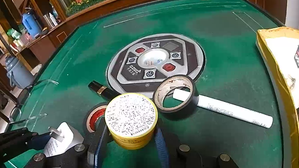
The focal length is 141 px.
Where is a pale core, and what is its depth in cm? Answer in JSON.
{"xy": [175, 96], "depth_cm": 17.6}
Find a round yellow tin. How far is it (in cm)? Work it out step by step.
Position in the image: (131, 119)
Opposite edges: (109, 130), (157, 110)
Size in pixels = √((157 − 109)² + (130 − 110)²) = 52 px
Real size ≈ 3.6 cm
Distance = focal length × real size / size in pixels = 141 × 3.6 / 52 = 9.8 cm
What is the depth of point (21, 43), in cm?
137.8
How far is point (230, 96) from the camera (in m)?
0.155
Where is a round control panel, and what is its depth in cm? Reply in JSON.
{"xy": [155, 62], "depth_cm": 24.7}
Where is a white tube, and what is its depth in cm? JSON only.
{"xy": [233, 111], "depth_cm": 13.1}
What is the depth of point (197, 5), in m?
0.377
